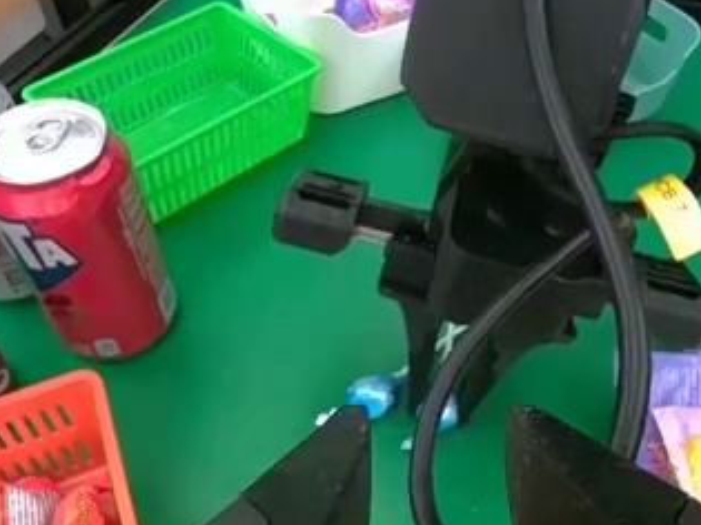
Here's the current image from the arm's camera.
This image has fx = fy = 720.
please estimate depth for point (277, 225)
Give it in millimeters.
295 mm
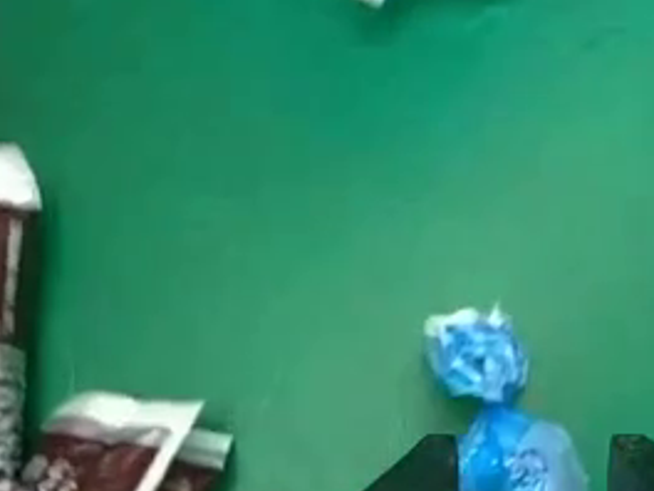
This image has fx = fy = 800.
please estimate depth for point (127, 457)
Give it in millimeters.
125 mm
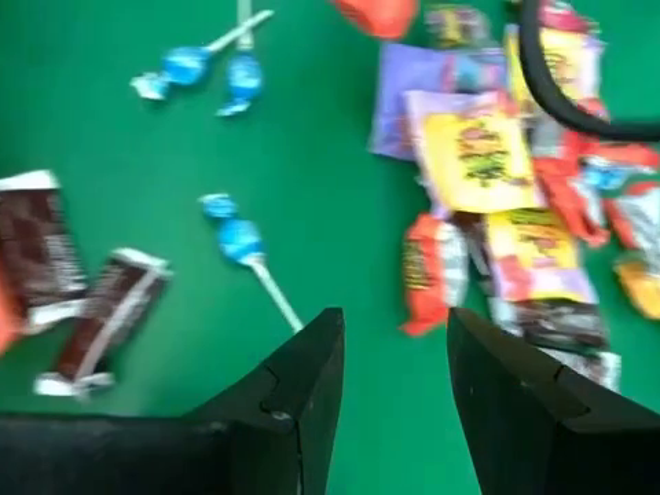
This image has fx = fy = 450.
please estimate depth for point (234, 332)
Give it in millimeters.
237 mm
